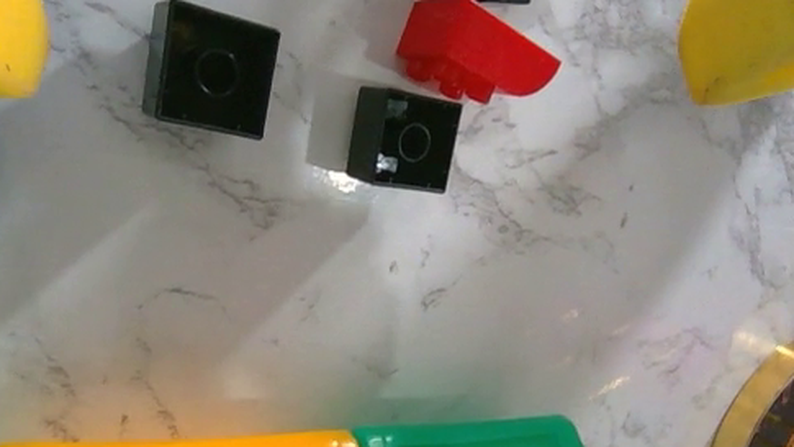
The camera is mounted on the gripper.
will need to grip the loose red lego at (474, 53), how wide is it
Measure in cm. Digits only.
3.0

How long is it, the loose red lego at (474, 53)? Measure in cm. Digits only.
5.3

